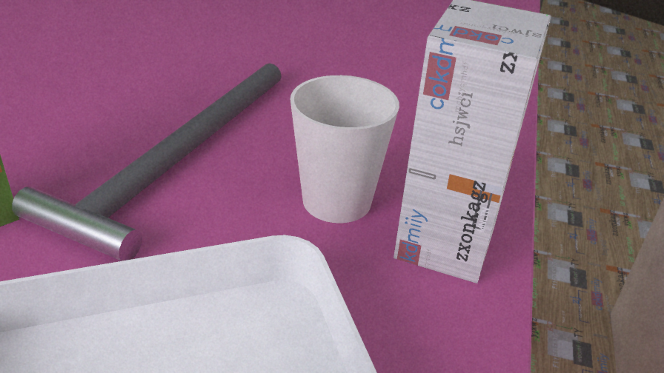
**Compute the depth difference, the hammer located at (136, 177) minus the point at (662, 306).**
-60.2 cm.

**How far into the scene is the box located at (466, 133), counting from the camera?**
44.3 cm.

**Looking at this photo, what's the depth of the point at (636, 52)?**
265.1 cm.

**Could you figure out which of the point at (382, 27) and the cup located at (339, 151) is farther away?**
The point at (382, 27).

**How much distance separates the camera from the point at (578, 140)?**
207.8 cm.

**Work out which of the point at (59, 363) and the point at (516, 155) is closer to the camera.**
The point at (59, 363).

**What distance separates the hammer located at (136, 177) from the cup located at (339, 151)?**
18.5 cm.

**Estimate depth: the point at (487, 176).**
45.6 cm.

